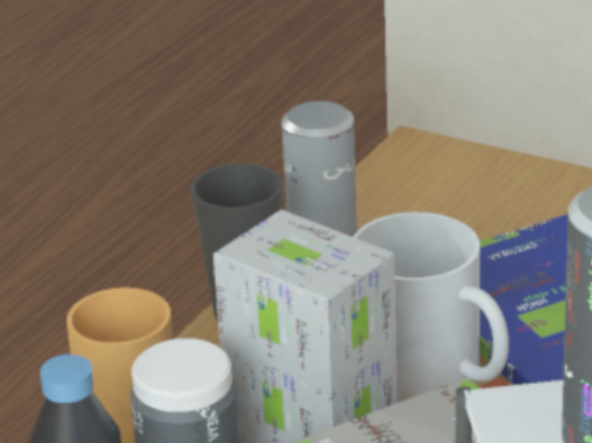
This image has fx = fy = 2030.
The straight-line distance between the surface at 502,289 and the surface at 344,434 is 0.3m.
The straight-line distance between the surface at 558,314 and the surface at 242,309 is 0.3m.
The straight-line distance between the surface at 481,354 and the surface at 374,348 is 0.2m.
The range from the camera to the surface at 558,314 is 1.5m.
The surface at 502,289 is at a depth of 1.5m.
In this image, the surface at 494,287 is behind the surface at 374,348 by roughly 0.2m.
